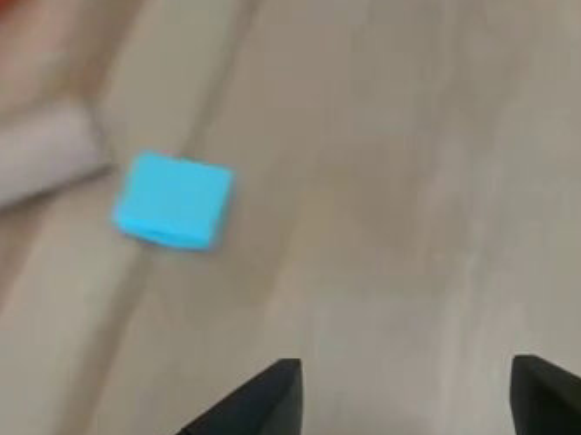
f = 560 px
Operator: Seen from the camera, does reaching the light blue cube at (171,202) from its right put the hand between the tan cylinder at (40,152) and the light blue cube at (171,202)?
Robot: no
Operator: After rotating this photo by 360 degrees, is the tan cylinder at (40,152) to the right or left of the light blue cube at (171,202)?
Robot: left
